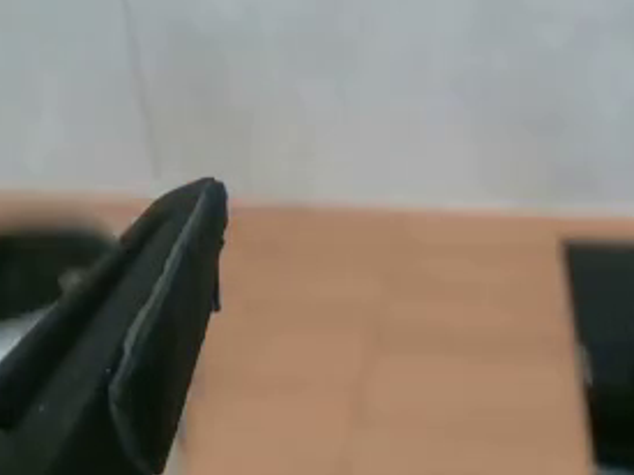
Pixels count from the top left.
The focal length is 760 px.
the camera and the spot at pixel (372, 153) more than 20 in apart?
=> yes
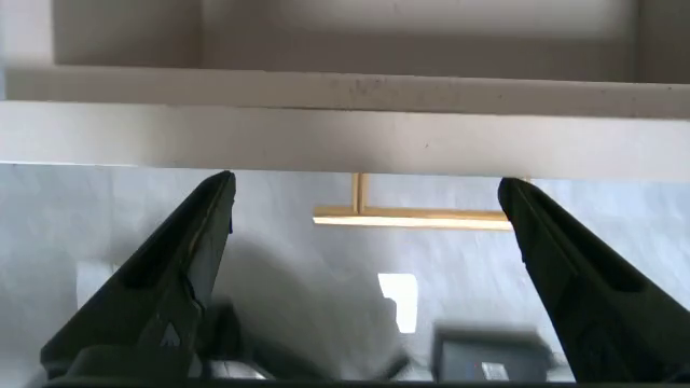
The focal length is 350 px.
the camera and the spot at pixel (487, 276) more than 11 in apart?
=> yes
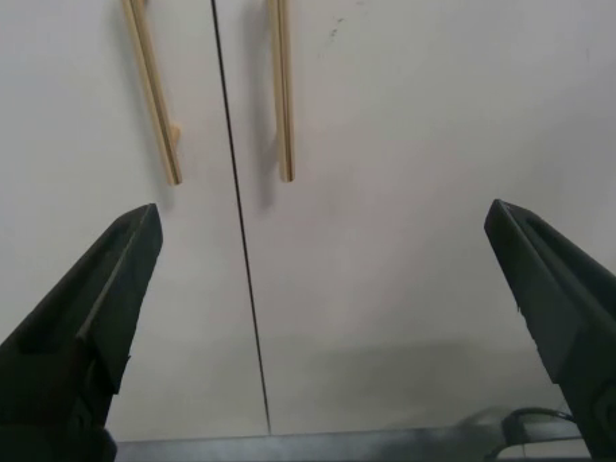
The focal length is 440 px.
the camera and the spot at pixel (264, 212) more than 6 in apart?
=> yes
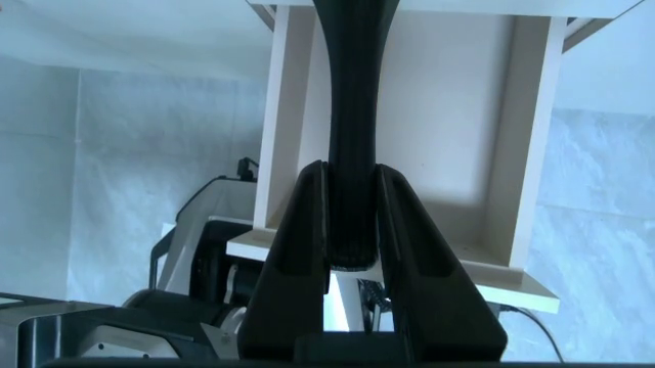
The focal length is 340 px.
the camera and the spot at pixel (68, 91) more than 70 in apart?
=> no
